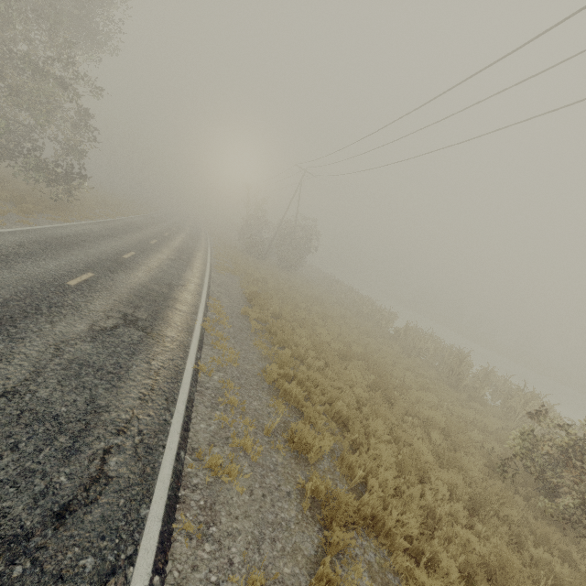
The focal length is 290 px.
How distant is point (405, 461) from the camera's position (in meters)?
6.22

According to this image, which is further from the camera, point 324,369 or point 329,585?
point 324,369

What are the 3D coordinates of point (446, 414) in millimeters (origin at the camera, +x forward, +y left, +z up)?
(10781, -5643, -4464)

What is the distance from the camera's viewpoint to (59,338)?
5715 millimetres

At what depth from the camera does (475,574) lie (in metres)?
4.90

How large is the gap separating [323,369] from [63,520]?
329 inches

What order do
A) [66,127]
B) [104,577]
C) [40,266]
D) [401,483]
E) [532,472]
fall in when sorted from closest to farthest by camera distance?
[104,577]
[401,483]
[532,472]
[40,266]
[66,127]

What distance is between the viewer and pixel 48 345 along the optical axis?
17.7 feet

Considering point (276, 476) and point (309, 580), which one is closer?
point (309, 580)

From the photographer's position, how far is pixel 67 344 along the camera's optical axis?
564cm

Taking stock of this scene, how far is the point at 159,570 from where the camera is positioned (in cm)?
303

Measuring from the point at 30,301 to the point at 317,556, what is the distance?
748cm

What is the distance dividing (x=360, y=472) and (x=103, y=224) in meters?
19.7

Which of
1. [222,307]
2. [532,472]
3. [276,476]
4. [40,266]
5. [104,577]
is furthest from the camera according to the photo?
[222,307]

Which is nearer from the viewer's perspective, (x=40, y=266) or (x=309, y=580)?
(x=309, y=580)

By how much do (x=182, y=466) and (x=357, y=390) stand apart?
605cm

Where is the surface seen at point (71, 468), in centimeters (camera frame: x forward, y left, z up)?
(354, 267, -212)

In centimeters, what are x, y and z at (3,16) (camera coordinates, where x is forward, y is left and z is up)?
(1248, 1234, 1179)

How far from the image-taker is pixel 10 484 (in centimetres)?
311

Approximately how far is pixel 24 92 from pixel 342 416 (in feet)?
59.7

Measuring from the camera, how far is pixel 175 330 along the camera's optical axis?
8.19 metres

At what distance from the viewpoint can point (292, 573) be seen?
11.8ft
